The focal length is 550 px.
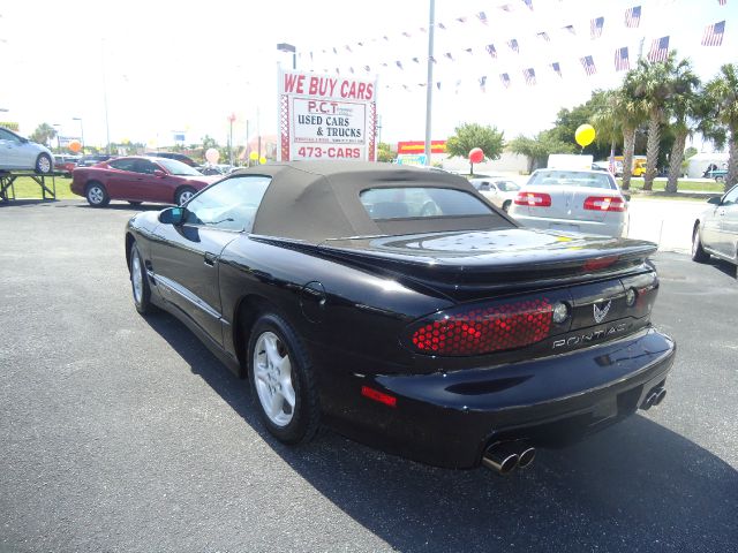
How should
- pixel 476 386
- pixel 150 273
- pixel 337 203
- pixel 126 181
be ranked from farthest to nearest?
pixel 126 181, pixel 150 273, pixel 337 203, pixel 476 386

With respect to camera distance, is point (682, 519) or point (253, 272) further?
point (253, 272)

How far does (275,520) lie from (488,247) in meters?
1.53

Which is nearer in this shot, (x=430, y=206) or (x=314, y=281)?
(x=314, y=281)

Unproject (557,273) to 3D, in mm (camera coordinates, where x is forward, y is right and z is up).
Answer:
(2287, 789, 12)

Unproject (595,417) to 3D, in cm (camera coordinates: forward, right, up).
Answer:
(232, 96, -60)

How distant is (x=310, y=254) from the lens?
8.79 feet

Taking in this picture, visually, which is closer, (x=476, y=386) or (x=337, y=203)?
(x=476, y=386)

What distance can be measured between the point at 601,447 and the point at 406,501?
1.19 meters

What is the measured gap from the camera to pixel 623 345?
8.46 ft

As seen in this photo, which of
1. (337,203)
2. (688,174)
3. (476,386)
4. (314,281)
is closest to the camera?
(476,386)

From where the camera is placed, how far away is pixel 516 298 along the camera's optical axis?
2.18m

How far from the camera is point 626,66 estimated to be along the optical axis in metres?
12.6

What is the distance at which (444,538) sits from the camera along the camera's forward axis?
2182 mm

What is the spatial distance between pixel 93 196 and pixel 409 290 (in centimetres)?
1545

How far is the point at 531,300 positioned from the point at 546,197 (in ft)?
23.2

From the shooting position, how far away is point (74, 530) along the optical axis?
217cm

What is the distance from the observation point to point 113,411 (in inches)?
126

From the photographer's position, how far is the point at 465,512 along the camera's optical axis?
2361 mm

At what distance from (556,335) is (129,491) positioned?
1988mm

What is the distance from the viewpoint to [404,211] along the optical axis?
3.29 meters

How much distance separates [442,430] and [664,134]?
37070 mm

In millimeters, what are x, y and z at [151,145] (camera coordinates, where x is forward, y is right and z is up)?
(76688, -30492, 18360)
